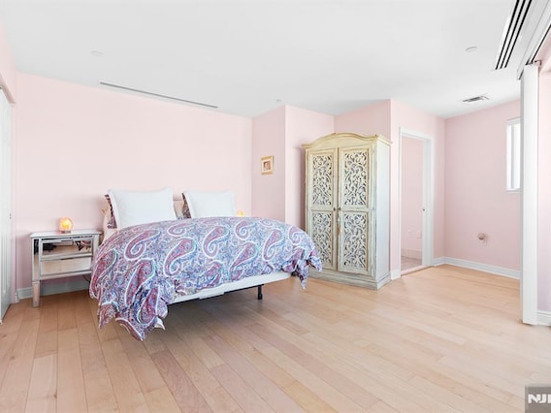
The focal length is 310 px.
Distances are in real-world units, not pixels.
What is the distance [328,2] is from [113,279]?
2358mm

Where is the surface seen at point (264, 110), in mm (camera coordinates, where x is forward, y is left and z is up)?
(4587, 167, 1445)

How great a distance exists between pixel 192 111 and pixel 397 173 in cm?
300

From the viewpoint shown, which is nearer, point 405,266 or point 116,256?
point 116,256

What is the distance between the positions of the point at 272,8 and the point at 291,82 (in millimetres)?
1398

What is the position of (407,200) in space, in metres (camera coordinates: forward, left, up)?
(5.56, -2.41, 0.11)

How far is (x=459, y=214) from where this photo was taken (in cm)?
482

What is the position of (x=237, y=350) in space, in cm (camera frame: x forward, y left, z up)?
(210, 26, -99)

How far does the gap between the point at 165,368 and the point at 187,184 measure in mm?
2884

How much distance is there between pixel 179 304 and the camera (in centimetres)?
306

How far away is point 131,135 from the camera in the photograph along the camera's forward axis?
12.9 feet

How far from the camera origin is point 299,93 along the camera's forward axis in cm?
390

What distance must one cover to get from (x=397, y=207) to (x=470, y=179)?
150 centimetres

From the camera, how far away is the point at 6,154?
288cm

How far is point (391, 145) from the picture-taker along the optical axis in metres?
4.02

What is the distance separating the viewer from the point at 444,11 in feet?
7.16

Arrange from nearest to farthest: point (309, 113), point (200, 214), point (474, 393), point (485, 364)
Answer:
point (474, 393), point (485, 364), point (200, 214), point (309, 113)

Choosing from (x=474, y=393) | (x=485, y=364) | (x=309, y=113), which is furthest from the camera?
(x=309, y=113)

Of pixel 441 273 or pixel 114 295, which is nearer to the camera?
pixel 114 295

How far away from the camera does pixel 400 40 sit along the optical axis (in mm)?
2575

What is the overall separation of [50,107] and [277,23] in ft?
9.05

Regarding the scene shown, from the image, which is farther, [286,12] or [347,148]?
[347,148]

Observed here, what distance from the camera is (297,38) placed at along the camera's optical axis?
8.39 ft
